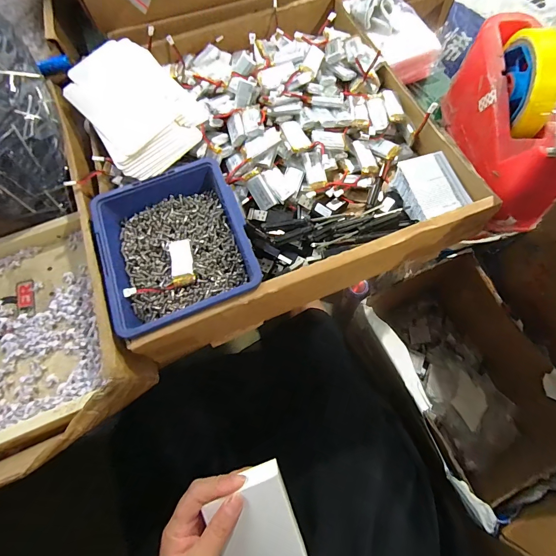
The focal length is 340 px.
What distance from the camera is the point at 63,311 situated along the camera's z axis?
13.49 inches

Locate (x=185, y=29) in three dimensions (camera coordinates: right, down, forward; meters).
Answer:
(-0.116, -0.315, 0.410)

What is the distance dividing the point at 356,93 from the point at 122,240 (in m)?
0.29

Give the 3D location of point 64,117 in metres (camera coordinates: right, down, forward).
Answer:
(-0.237, -0.181, 0.382)

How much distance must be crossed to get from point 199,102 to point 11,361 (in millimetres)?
308

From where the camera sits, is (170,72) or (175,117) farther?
(170,72)

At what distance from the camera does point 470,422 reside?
0.77 m

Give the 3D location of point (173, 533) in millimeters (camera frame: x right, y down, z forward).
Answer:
(-86, 211, 311)

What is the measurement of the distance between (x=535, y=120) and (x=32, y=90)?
469mm

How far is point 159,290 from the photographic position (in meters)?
0.31

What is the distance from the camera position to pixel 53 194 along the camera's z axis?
14.05 inches

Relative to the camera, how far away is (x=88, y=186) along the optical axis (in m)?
0.35

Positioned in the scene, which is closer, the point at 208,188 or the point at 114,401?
the point at 114,401

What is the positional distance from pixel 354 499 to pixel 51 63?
2.078 feet

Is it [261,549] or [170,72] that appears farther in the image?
[170,72]

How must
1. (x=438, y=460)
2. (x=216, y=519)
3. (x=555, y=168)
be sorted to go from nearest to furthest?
(x=555, y=168)
(x=216, y=519)
(x=438, y=460)

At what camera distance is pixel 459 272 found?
0.80 m

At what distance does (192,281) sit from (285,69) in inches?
9.83

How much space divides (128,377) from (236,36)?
0.43 m

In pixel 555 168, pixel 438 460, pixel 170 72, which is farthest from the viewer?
pixel 438 460

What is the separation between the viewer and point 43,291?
1.176 ft

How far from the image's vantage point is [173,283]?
30.8 cm

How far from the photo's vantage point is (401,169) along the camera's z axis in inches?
12.87
